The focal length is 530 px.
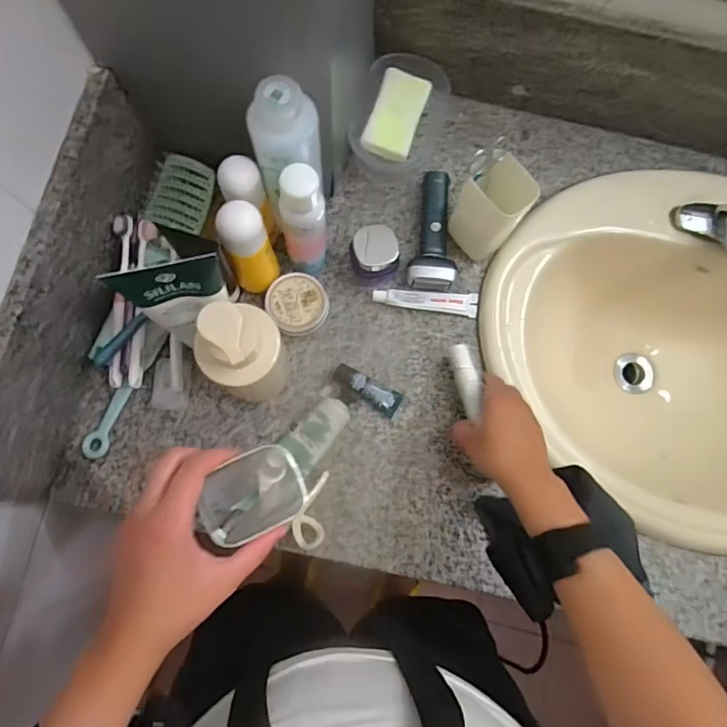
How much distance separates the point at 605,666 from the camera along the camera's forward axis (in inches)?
14.73

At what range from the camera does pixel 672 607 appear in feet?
1.86

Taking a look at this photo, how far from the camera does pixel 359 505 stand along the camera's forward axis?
1.873ft

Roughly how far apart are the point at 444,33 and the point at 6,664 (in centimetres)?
84.0

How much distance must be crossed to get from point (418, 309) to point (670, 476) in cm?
41.1

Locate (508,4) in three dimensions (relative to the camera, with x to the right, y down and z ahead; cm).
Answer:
(15.0, -37.4, 54.6)

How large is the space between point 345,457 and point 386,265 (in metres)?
0.22

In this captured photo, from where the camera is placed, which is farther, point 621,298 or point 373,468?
point 621,298

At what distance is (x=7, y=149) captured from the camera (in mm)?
437

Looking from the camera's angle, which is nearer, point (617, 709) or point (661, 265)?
point (617, 709)

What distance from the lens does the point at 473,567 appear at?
565mm

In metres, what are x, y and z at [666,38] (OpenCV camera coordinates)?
(0.313, -0.336, 0.543)

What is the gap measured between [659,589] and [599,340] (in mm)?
342

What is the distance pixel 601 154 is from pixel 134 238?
57.8cm

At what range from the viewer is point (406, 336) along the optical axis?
0.61 m

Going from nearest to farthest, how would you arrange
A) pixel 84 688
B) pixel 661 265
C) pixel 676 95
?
pixel 84 688 < pixel 676 95 < pixel 661 265

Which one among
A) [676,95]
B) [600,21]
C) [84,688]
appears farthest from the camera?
[676,95]

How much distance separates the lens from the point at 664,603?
1.862ft

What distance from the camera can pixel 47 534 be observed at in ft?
1.95

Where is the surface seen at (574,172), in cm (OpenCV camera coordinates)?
(26.5, -24.0, 66.2)

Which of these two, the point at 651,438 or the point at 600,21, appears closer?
the point at 600,21

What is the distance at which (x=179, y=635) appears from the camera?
33.9cm

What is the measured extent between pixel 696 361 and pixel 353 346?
0.46m
